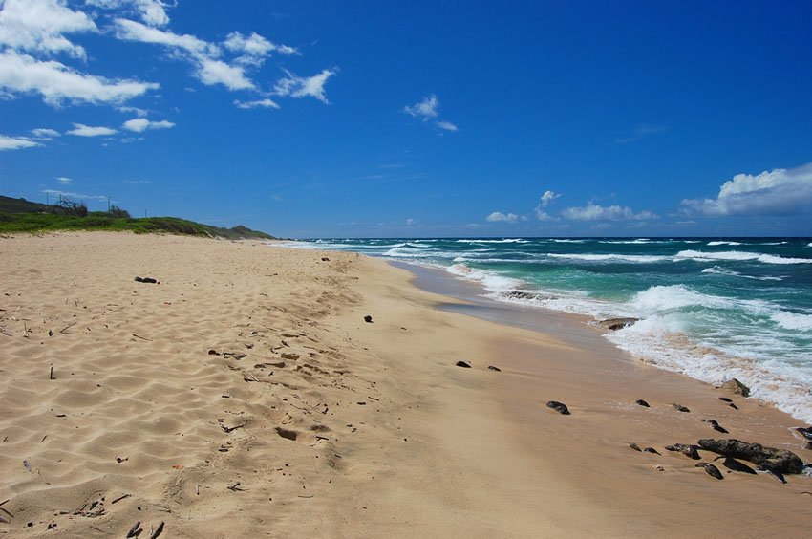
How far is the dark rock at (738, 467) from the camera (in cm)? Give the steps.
Edge pixels: (720, 457), (756, 474)
Actual span ~ 41.0 cm
Span in pixels = sqrt((756 - 720)**2 + (474 - 457)**2) = 40 px
Focal length ~ 430 px
Distance from the camera = focal length * actual span / span in pixels = 430 * 41.0 / 40 = 440.8 cm
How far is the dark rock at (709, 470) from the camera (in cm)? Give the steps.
Edge pixels: (697, 463), (723, 478)
Actual span ~ 30.2 cm
Span in pixels = sqrt((723 - 697)**2 + (478 - 463)**2) = 30 px
Distance from the camera = focal length * actual span / span in pixels = 430 * 30.2 / 30 = 432.9 cm
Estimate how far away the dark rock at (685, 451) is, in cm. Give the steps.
Edge pixels: (666, 445), (701, 458)
Actual span ~ 40.1 cm
Span in pixels = sqrt((701 - 666)**2 + (458 - 445)**2) = 37 px
Distance from the camera = focal length * actual span / span in pixels = 430 * 40.1 / 37 = 466.0 cm
